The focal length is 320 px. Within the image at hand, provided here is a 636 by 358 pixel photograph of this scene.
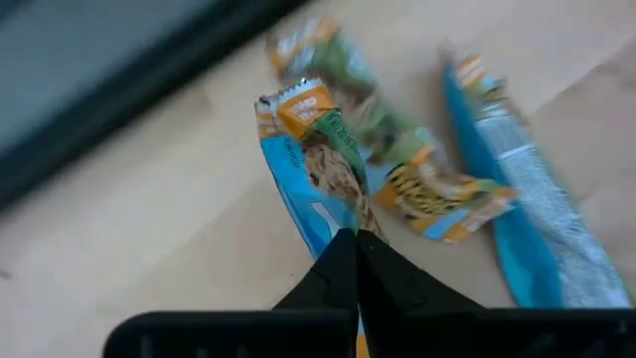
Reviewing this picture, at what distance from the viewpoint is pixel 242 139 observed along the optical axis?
16.7 cm

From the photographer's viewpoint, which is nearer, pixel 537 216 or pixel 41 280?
pixel 537 216

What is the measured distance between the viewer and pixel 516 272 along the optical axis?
0.475 feet

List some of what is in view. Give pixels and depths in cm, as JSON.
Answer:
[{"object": "blue bar", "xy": [532, 234], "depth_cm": 13.7}, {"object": "mottled green-brown bar", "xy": [402, 164], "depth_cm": 13.5}]

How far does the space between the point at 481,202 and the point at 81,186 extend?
0.645ft

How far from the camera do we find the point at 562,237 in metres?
0.134

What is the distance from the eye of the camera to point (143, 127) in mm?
169

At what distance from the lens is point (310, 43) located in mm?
165

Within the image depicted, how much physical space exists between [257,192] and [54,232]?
0.363ft

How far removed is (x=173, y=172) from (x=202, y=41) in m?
0.068

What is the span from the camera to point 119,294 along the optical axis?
0.163 meters

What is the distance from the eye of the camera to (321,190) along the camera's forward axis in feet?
0.369

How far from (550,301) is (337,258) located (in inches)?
4.42

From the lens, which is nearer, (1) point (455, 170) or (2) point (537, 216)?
(2) point (537, 216)

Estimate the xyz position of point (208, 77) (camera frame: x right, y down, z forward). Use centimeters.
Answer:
(-6.0, -5.6, 17.0)

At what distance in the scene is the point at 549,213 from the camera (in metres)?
0.136

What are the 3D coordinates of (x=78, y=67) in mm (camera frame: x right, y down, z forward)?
(-137, -65, 180)
